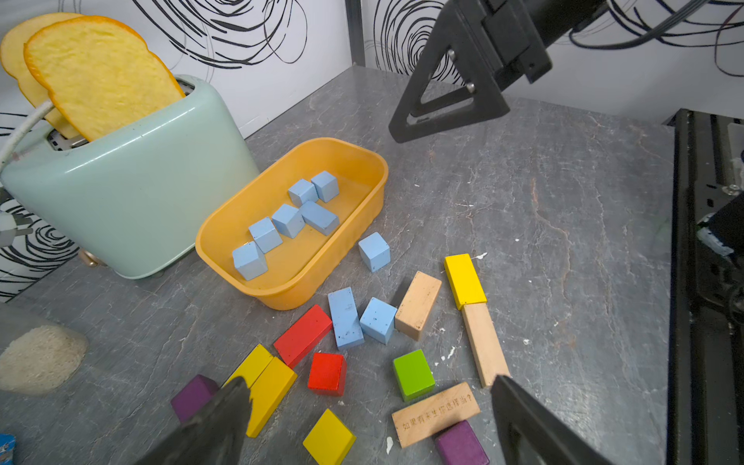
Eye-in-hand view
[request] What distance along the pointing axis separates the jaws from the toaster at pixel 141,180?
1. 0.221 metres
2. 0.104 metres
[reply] 1
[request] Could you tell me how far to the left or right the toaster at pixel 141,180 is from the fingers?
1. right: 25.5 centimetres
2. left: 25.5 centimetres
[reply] 2
